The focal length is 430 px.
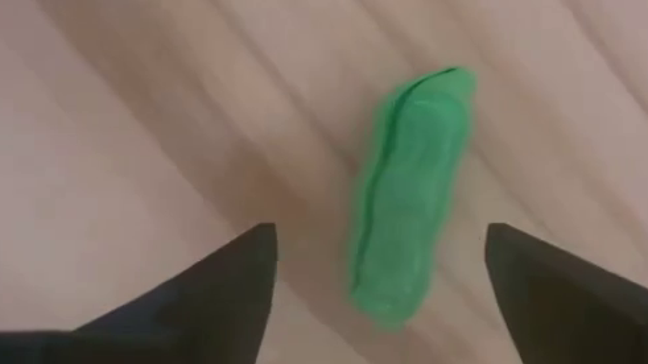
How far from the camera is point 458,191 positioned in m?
0.16

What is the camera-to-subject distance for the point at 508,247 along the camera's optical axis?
3.62 inches

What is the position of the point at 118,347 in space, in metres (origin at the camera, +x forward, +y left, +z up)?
(0.046, 0.021, -0.017)

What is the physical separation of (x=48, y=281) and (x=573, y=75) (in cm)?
21.4

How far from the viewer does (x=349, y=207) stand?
16.1cm

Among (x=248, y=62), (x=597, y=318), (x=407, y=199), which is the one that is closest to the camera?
(x=597, y=318)

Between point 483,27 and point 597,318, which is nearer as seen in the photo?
point 597,318

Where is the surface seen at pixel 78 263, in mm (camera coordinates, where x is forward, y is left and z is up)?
(172, 95, -31)

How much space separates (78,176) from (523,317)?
15.8cm

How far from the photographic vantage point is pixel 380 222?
0.14 meters

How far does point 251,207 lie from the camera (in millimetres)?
164

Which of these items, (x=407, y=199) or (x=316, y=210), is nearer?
(x=407, y=199)

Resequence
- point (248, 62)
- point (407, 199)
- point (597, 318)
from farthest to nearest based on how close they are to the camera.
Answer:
point (248, 62), point (407, 199), point (597, 318)

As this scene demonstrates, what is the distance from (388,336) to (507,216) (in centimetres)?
6.6

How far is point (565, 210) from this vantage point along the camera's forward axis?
156 mm

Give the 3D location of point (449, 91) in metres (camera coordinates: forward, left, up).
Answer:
(0.133, -0.040, 0.029)

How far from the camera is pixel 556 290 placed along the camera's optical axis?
0.249 ft

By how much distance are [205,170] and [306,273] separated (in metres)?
0.06

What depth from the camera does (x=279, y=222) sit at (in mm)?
164

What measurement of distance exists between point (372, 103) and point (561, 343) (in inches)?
3.95

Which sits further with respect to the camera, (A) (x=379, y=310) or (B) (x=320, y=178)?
(B) (x=320, y=178)

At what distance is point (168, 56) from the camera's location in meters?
0.16

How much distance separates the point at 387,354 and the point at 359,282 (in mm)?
48
